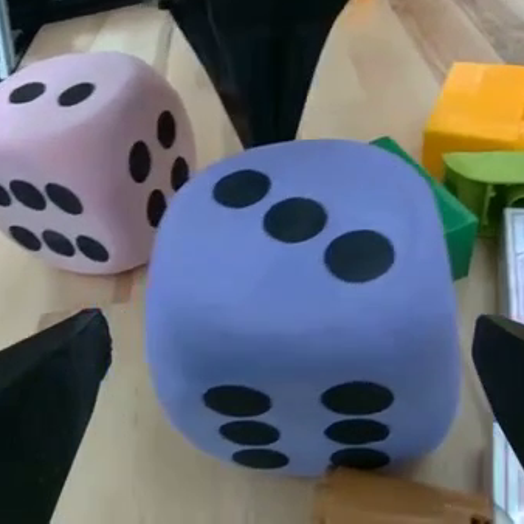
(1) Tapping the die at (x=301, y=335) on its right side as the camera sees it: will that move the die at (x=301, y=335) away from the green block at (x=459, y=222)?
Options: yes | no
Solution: yes
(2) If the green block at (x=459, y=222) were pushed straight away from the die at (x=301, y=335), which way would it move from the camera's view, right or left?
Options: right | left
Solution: right
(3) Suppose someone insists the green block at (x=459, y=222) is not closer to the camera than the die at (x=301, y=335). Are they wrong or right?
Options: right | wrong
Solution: right
